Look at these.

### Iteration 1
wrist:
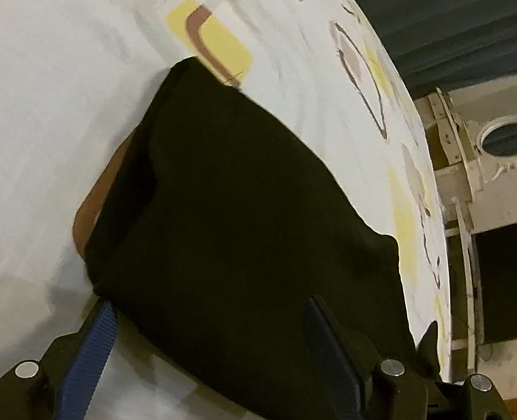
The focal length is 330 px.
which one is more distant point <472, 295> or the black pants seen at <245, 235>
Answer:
The more distant is point <472, 295>.
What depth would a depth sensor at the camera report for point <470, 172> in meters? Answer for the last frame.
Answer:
Roughly 2.214 m.

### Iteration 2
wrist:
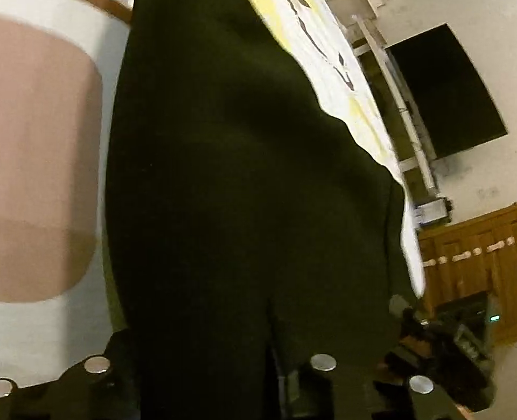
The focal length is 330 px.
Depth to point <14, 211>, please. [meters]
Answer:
About 0.085 m from the camera.
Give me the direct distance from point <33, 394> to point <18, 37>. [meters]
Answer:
About 0.136 m.
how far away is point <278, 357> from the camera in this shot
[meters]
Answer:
0.085 m or so.
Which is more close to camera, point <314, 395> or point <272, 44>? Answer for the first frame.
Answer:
Going with point <314, 395>.
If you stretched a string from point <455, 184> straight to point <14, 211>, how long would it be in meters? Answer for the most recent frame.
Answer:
That's roughly 1.863 m.
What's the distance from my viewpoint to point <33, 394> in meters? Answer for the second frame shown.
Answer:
Somewhere near 0.057 m.
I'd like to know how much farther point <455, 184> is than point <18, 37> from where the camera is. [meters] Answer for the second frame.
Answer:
That's about 1.446 m.
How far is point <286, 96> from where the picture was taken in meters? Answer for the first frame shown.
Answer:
Its depth is about 0.316 m.
